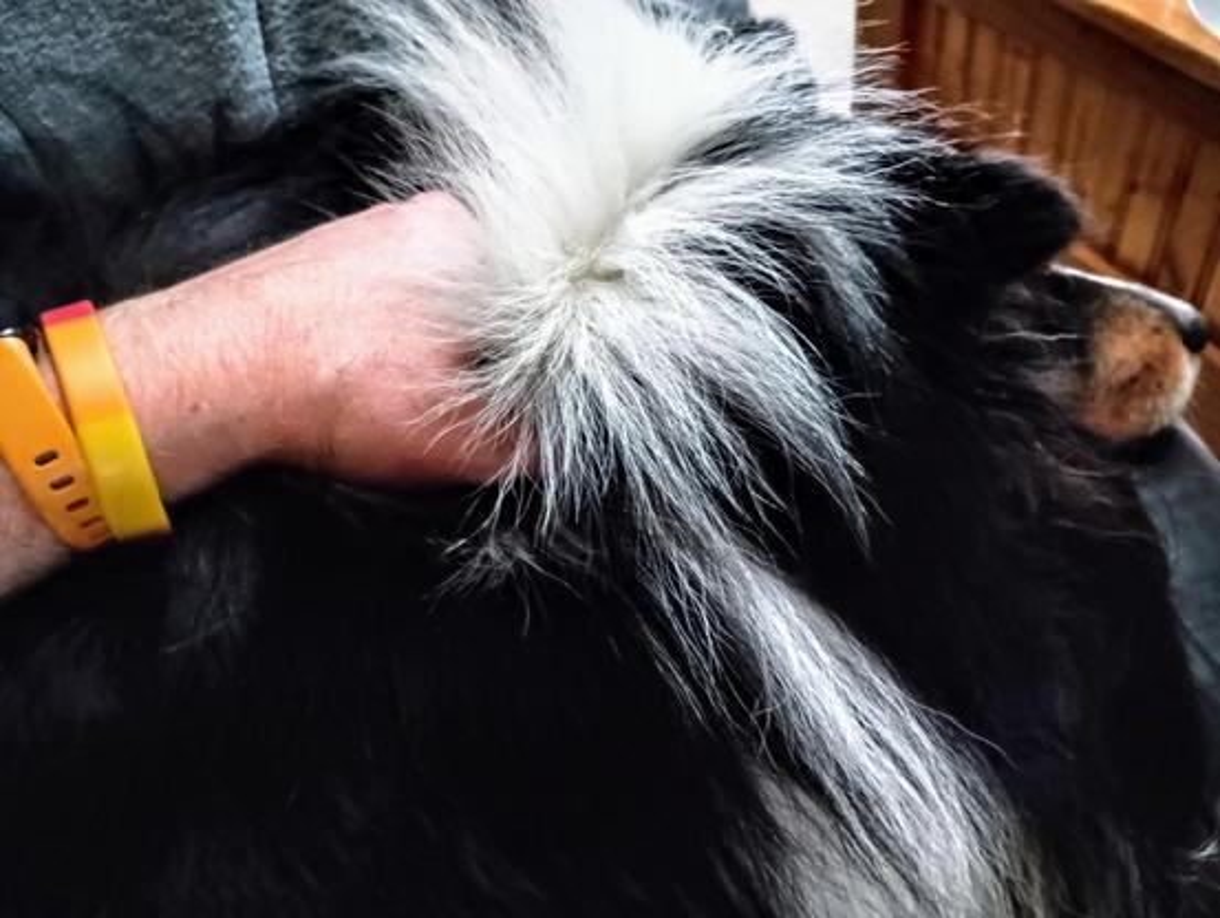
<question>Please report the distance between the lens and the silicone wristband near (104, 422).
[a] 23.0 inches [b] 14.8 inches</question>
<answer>a</answer>
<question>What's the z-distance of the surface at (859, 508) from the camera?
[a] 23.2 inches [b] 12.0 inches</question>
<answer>a</answer>
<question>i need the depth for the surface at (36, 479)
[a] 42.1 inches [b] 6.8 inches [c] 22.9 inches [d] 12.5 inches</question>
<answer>c</answer>
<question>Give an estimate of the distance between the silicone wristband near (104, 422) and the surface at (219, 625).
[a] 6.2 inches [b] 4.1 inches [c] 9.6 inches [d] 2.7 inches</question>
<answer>d</answer>
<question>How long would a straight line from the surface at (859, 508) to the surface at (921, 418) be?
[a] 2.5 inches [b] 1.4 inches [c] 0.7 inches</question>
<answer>b</answer>
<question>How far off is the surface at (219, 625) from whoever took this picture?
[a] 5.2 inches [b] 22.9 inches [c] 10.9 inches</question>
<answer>b</answer>
